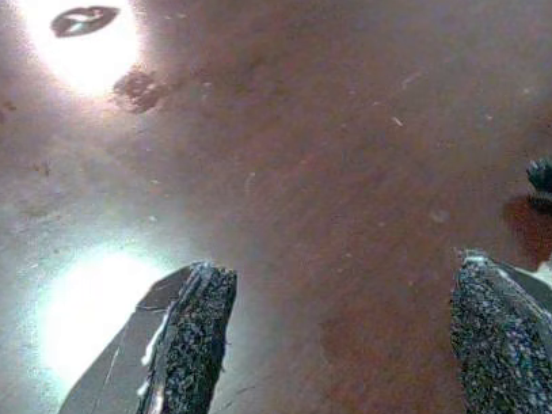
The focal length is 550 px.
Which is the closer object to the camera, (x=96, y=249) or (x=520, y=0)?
(x=96, y=249)

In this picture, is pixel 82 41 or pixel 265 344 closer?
pixel 265 344

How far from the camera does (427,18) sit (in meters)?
0.224

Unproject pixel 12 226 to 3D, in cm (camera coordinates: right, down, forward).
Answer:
(-7.6, 0.6, 15.9)

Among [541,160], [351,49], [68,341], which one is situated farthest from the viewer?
[351,49]

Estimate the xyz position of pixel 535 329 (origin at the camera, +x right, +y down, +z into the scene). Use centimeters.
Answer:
(3.7, 1.7, 7.7)

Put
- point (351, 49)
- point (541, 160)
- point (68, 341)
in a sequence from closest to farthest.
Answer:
point (68, 341)
point (541, 160)
point (351, 49)

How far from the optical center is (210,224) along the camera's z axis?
0.161 meters

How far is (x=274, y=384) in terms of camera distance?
0.441ft

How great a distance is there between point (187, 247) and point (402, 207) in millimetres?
65

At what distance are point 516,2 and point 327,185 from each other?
0.433ft

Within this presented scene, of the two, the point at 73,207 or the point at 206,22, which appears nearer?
the point at 73,207

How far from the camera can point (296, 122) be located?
0.188 metres

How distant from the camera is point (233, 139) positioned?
18.3 cm

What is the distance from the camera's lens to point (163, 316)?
0.082m

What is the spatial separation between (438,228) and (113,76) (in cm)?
12.6

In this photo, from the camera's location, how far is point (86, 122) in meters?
0.185

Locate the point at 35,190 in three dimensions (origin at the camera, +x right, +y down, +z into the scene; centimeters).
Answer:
(-7.3, -0.5, 16.7)

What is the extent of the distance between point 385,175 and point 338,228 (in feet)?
0.086

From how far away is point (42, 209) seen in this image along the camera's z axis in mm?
163

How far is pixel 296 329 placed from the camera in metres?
0.143

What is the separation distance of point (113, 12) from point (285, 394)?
16.8 cm

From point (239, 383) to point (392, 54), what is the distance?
13.7 cm
